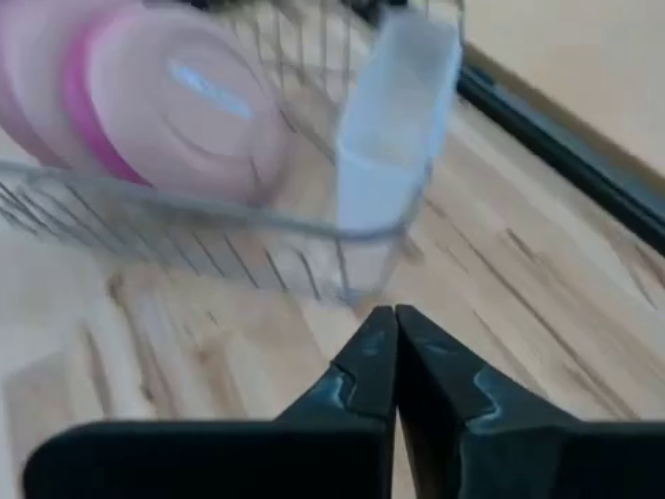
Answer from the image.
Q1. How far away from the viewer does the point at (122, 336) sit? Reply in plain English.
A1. From the lens, the point at (122, 336) is about 0.376 m away.

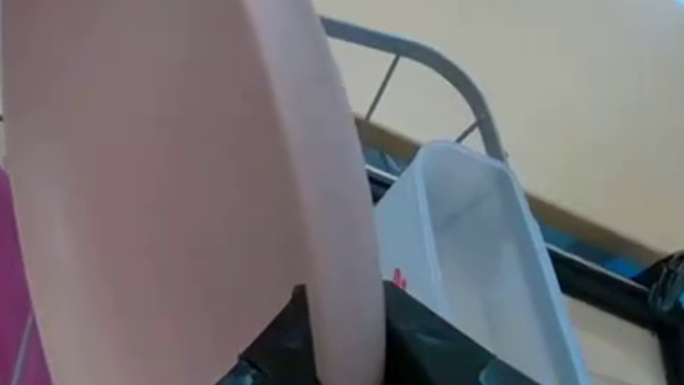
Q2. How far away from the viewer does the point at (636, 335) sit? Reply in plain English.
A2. From the lens, the point at (636, 335) is about 0.469 m away.

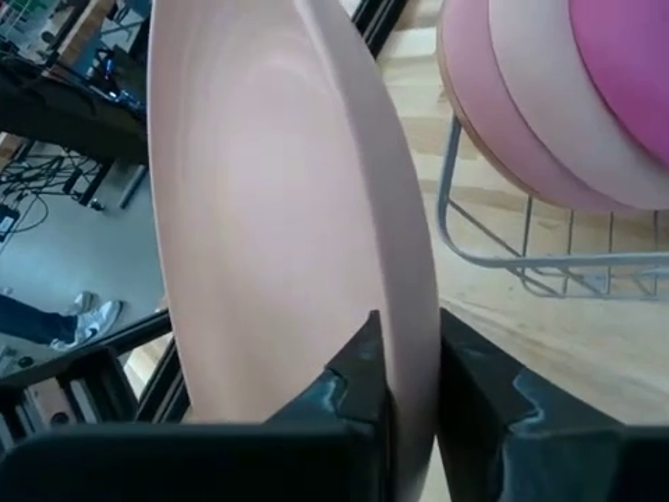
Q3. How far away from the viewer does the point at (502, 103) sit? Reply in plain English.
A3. From the lens, the point at (502, 103) is about 0.239 m away.

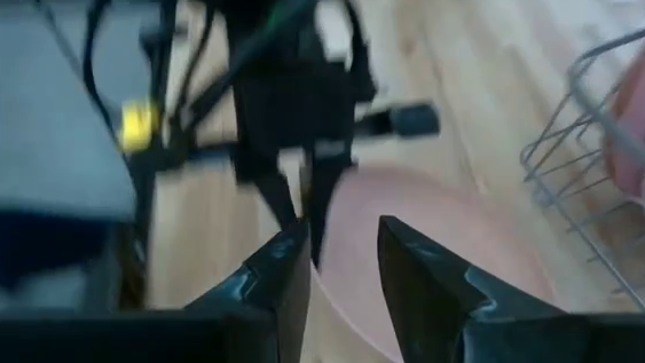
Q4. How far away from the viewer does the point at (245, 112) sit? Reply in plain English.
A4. From the lens, the point at (245, 112) is about 0.197 m away.

